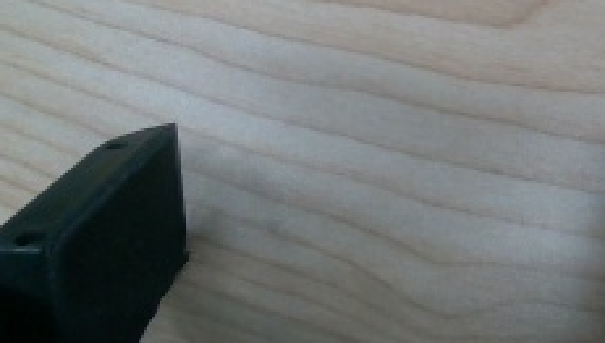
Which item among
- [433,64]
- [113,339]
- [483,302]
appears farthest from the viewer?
[433,64]

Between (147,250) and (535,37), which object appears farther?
(535,37)

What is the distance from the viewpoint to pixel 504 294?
0.095 metres

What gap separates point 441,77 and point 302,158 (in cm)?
3.3

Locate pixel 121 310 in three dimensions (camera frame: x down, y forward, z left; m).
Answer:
(0.017, 0.075, 0.022)

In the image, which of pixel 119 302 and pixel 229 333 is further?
pixel 229 333

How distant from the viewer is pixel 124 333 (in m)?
0.075

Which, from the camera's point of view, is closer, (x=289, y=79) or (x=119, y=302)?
(x=119, y=302)

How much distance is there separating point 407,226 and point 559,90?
0.043 meters

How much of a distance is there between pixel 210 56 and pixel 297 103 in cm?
2.2

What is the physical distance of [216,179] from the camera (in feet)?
0.357

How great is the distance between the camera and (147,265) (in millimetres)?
81

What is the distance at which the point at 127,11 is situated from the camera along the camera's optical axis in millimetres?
128

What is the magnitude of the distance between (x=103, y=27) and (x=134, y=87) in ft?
0.061

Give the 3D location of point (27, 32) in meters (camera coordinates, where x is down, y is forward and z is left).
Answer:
(-0.030, 0.128, 0.059)

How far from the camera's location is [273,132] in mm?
112

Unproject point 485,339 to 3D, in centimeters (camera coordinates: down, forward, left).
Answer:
(2.7, 9.2, -3.0)

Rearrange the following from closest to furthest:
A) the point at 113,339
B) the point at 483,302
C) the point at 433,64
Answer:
the point at 113,339
the point at 483,302
the point at 433,64

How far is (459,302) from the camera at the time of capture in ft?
0.311

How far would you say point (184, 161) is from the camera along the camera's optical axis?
0.111 metres

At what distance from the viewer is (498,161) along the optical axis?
10.5cm

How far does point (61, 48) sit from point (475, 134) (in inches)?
3.48
